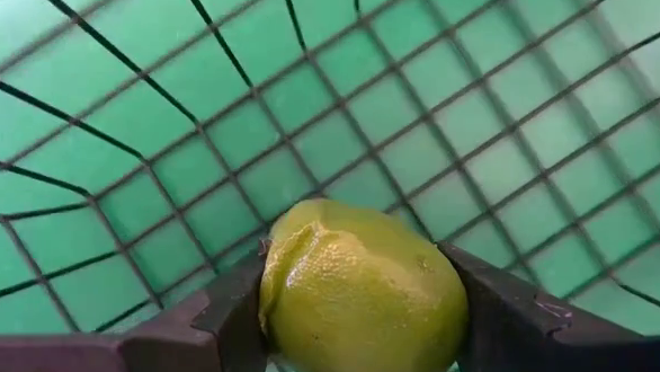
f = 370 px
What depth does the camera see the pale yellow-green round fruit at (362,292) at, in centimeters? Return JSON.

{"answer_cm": 7.6}

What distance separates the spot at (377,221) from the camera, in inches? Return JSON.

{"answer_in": 3.5}

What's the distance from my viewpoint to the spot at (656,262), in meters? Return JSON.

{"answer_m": 0.154}

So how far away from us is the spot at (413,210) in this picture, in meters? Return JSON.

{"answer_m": 0.156}

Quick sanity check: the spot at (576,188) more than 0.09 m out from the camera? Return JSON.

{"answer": true}

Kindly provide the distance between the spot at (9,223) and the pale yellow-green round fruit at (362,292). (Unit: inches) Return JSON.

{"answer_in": 6.3}

